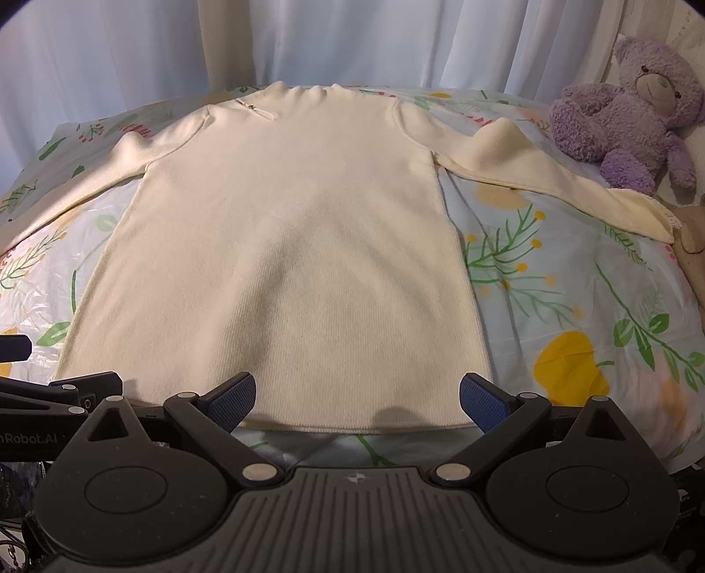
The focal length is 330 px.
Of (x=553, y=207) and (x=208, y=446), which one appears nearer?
(x=208, y=446)

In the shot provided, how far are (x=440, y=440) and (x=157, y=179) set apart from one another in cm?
43.0

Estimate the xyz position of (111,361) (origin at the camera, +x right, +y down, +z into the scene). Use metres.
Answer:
(-0.209, 0.053, 0.221)

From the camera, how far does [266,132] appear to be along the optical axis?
0.417 m

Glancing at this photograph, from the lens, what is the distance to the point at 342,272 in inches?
11.12

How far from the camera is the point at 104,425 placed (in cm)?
6.3

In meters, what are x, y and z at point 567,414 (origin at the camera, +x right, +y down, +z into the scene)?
(0.061, 0.033, 0.077)

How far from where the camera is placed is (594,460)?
0.050 meters

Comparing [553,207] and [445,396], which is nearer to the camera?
[445,396]

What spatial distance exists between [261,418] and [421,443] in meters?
0.111

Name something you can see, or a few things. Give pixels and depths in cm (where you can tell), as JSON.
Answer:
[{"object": "purple teddy bear", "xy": [625, 105]}, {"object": "floral cover", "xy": [573, 308], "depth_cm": 26.4}]

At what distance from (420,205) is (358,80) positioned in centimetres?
46.1

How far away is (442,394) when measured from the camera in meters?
0.228

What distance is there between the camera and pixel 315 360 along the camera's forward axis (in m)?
0.237

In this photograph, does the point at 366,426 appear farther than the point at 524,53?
No

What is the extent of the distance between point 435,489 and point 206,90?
2.504 ft

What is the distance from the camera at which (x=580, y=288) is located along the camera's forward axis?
0.903ft

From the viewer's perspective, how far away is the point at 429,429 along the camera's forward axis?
214 mm
